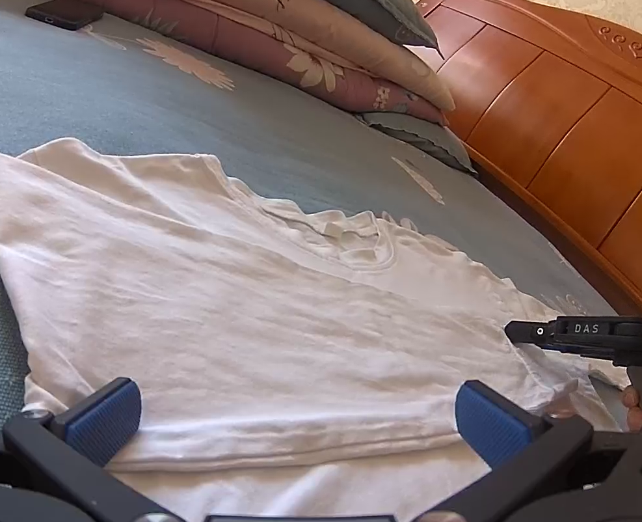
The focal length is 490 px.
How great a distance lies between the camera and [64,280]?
0.16 meters

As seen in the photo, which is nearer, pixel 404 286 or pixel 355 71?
pixel 404 286

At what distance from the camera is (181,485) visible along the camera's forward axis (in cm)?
12.9

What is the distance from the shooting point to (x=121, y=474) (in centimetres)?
11.9

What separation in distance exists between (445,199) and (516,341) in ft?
1.39

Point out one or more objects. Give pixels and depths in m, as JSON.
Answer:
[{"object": "phone", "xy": [64, 12], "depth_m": 0.513}]

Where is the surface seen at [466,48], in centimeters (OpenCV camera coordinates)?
(48.6, -70.0, 144.4)

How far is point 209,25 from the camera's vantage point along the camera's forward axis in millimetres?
769

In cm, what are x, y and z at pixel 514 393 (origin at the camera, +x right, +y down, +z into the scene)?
(13.7, 9.2, 31.4)

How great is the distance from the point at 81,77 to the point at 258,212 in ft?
0.68

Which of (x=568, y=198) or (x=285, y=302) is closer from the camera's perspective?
(x=285, y=302)

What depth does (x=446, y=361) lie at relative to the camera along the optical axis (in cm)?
30.5

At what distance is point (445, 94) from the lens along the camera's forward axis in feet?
3.80

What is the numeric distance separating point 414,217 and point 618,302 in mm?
697

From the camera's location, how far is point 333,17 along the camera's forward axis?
892mm

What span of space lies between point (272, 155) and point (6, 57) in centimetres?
27.0

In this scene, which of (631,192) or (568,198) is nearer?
(631,192)

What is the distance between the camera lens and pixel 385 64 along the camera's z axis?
1.02 metres
